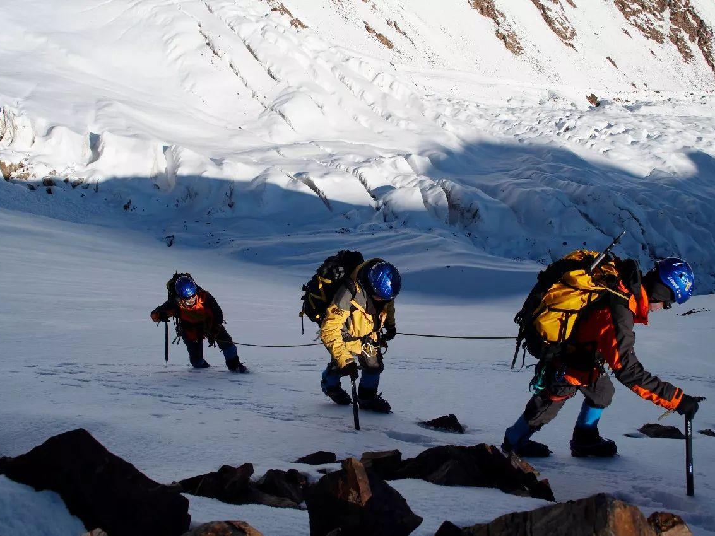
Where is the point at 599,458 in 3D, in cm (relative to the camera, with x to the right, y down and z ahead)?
(143, 113, 379)

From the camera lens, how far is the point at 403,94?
29245mm

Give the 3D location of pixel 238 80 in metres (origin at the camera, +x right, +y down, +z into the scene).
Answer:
(-4.71, -7.41, 25.39)

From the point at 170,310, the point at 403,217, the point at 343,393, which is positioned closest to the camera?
the point at 343,393

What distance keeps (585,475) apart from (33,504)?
2.76 metres

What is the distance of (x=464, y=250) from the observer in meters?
17.1

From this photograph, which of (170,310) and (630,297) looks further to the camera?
(170,310)

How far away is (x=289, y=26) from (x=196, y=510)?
29.3m

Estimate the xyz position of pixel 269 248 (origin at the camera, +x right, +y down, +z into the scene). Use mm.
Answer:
(-2332, -529, 17103)

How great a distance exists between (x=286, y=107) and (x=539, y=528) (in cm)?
2387

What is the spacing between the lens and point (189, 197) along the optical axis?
19365 mm

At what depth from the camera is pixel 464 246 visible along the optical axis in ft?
58.5

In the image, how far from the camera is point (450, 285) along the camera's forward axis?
47.5 feet

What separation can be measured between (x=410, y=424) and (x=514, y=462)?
146 cm

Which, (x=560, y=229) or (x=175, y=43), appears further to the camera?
(x=175, y=43)

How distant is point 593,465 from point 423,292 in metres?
10.7

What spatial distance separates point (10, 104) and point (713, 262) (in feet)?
73.5

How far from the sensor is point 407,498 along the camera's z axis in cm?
275

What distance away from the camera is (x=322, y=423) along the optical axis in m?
4.50

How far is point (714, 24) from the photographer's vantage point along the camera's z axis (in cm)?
6028

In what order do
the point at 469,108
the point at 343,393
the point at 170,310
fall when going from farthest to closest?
the point at 469,108
the point at 170,310
the point at 343,393

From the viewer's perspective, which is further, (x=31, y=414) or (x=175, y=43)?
(x=175, y=43)

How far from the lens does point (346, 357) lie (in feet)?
14.2
